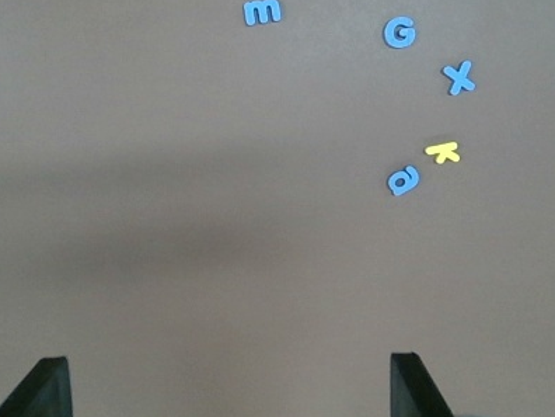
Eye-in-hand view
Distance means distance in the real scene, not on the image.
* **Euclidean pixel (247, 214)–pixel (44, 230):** 235mm.
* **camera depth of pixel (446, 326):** 636mm.
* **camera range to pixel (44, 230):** 619mm.
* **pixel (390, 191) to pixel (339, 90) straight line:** 124mm.
